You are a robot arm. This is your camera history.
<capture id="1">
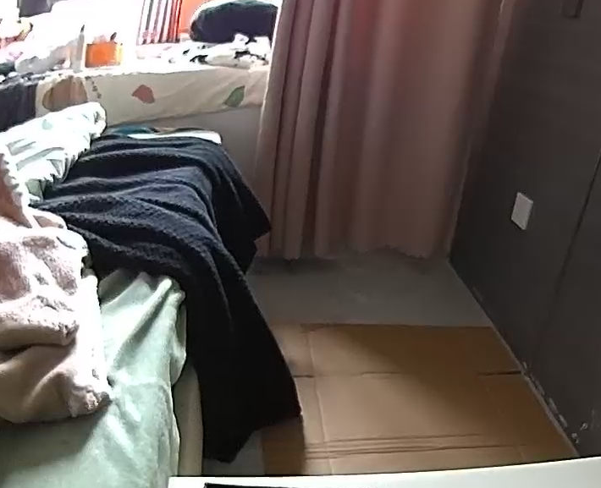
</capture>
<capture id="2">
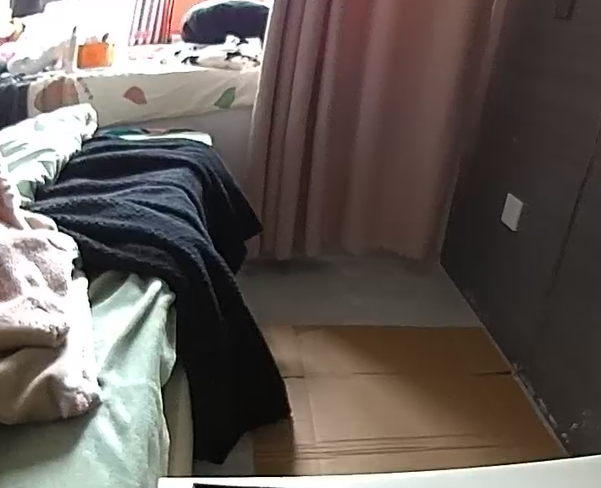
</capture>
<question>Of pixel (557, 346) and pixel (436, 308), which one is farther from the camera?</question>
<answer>Pixel (436, 308) is the farther one.</answer>
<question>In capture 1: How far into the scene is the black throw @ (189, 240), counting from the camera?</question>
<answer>About 0.73 metres from the camera.</answer>
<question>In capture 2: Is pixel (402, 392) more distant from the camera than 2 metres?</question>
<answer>no</answer>
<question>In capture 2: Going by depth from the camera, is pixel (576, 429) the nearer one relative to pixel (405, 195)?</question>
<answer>yes</answer>
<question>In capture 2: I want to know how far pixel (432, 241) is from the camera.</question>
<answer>Pixel (432, 241) sits about 1.79 metres away.</answer>
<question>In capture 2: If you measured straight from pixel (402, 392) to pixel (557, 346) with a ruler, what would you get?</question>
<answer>Roughly 0.38 metres in a straight line.</answer>
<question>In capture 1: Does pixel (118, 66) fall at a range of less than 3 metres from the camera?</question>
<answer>yes</answer>
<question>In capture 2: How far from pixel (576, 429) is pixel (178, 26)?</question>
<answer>I'd say 2.19 metres.</answer>
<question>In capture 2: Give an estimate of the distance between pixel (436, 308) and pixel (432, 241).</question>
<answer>It comes to 0.32 metres.</answer>
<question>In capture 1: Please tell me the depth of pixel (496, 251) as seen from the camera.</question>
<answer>Close to 1.48 metres.</answer>
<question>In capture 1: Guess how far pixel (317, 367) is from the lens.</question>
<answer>Roughly 1.23 metres from the viewpoint.</answer>
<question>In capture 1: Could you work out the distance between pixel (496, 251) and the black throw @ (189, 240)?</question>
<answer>They're about 1.05 metres apart.</answer>
